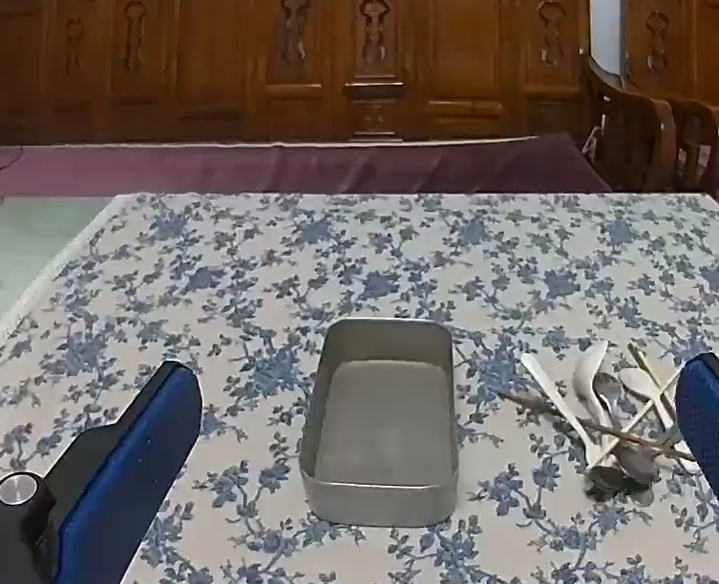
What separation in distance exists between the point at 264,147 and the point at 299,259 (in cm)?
79.6

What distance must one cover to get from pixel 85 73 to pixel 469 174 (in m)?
1.189

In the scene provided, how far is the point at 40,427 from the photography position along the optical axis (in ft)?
1.731

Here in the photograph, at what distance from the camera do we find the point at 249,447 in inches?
20.56

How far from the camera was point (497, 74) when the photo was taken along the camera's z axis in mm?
1477

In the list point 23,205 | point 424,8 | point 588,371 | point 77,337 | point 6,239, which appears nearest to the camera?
point 588,371

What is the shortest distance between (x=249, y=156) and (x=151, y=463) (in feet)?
4.712

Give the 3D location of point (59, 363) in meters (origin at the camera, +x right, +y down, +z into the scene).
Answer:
(-0.345, 0.092, 0.612)

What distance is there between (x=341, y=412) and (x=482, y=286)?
0.901 ft

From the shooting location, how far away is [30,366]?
1.977 feet

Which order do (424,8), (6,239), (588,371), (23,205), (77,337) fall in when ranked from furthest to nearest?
1. (424,8)
2. (23,205)
3. (6,239)
4. (77,337)
5. (588,371)

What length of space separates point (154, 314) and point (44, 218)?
40.9cm

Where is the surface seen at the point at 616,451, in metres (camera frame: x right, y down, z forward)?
(0.211, 0.142, 0.451)

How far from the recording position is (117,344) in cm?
64.5

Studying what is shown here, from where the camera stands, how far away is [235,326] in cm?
67.7

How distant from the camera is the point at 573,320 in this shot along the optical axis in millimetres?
658

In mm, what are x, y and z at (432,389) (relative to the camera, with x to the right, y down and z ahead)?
(70, 98, 575)

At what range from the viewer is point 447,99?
150.8 cm

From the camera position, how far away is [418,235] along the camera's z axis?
0.853m

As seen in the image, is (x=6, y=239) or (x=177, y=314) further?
(x=6, y=239)

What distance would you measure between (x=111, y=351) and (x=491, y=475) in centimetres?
43.1

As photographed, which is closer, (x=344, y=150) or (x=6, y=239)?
(x=6, y=239)

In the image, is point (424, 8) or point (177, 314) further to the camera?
point (424, 8)
